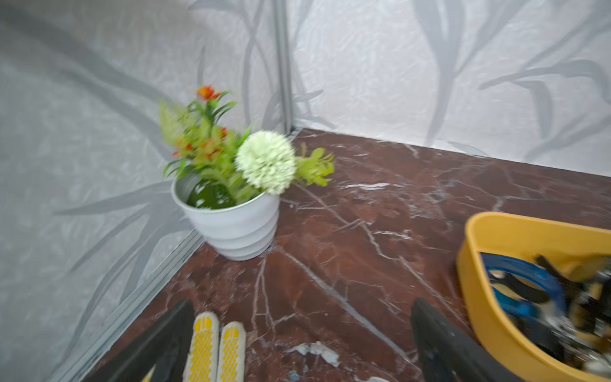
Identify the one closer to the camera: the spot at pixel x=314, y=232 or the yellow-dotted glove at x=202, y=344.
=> The yellow-dotted glove at x=202, y=344
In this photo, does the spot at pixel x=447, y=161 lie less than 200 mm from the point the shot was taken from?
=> No
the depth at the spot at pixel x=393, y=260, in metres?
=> Around 0.301 m
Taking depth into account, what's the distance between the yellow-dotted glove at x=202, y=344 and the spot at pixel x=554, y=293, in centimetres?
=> Around 35.6 cm
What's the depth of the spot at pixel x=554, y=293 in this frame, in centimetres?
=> Around 20.4 cm
